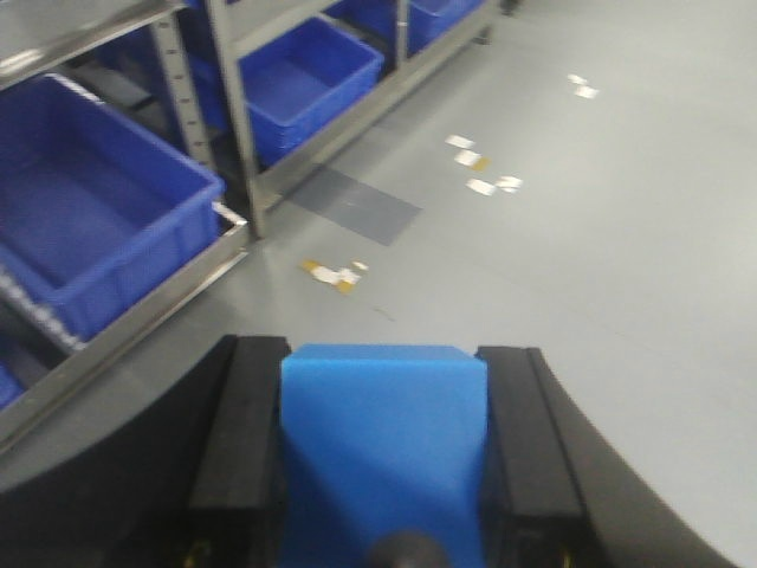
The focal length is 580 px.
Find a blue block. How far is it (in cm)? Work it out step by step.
Position in the image: (385, 420)
Endpoints: (285, 455), (482, 458)
Size in the image = √((482 − 285)² + (458 − 455)²) = 197 px
Physical size ≈ 3.5 cm
Distance = focal length × physical size ÷ size in the image = 580 × 3.5 ÷ 197 = 10.3 cm
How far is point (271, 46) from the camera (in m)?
1.630
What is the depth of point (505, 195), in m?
1.594
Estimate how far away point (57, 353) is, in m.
1.209
